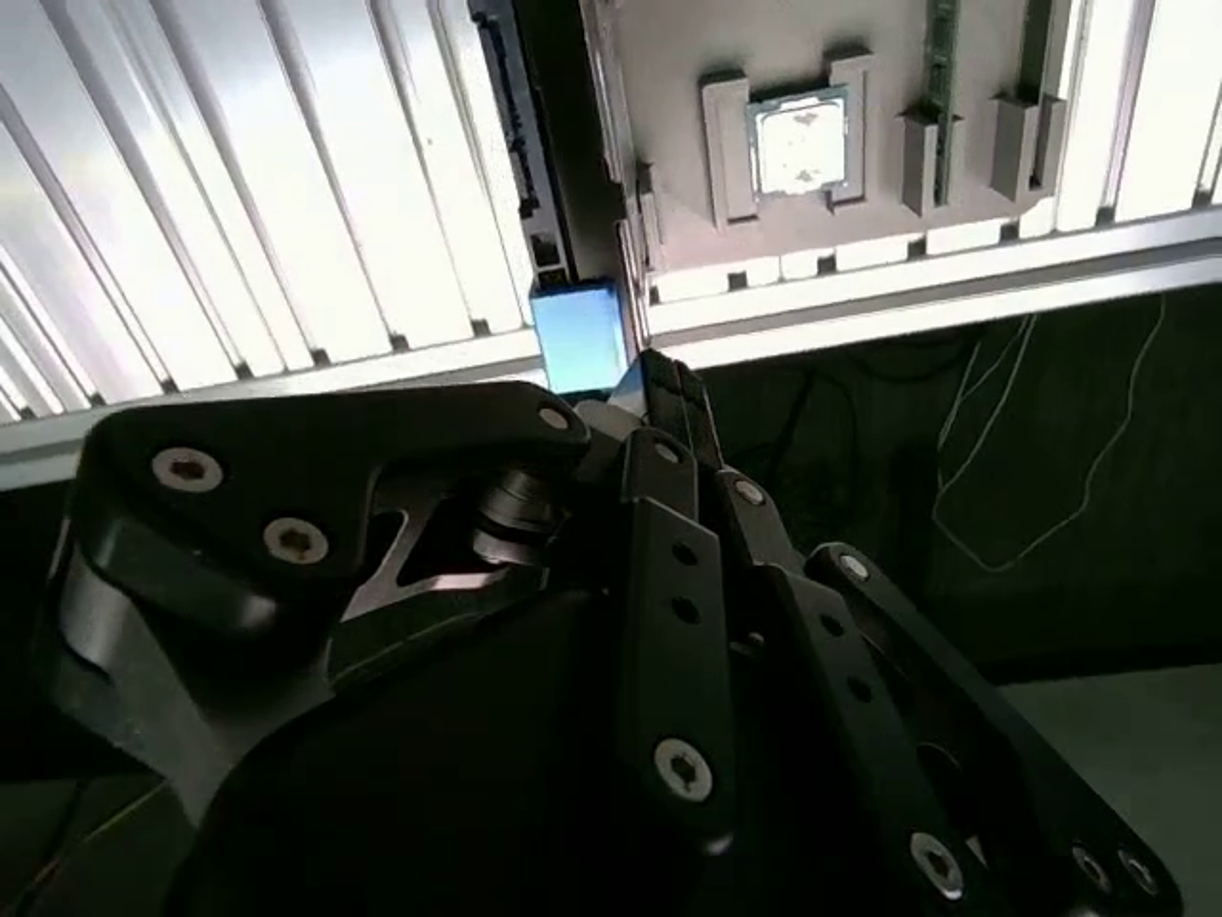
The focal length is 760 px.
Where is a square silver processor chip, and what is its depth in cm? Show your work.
Pixel: (799, 144)
Edges: (795, 96), (804, 193)
Size in the image = sqrt((804 - 795)^2 + (193 - 96)^2) = 97 px
True size ≈ 3.5 cm
Depth = focal length * true size / size in the image = 760 * 3.5 / 97 = 27.4 cm
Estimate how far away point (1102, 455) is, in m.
1.425
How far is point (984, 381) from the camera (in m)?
1.325
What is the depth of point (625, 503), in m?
0.104
